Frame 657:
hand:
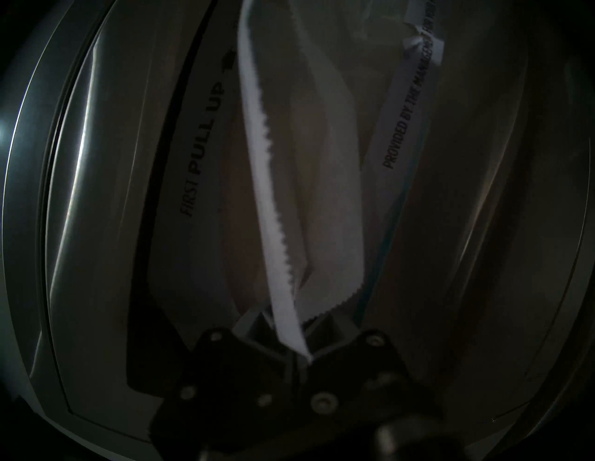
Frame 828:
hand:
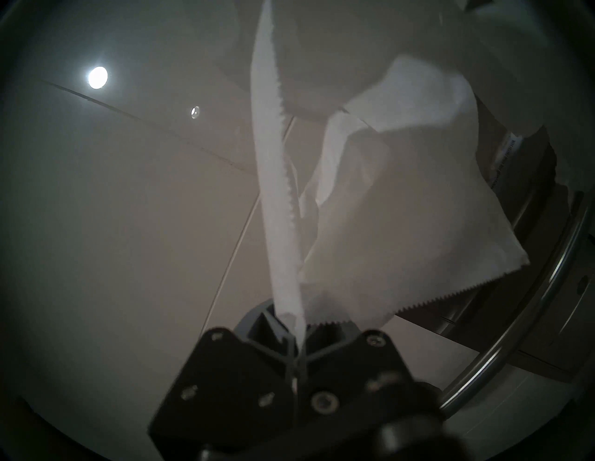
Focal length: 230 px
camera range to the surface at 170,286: 30.7 centimetres.
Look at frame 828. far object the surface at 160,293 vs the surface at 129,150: The surface at 160,293.
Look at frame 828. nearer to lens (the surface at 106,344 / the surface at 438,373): The surface at 438,373.
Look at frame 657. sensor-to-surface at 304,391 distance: 5.5 centimetres.
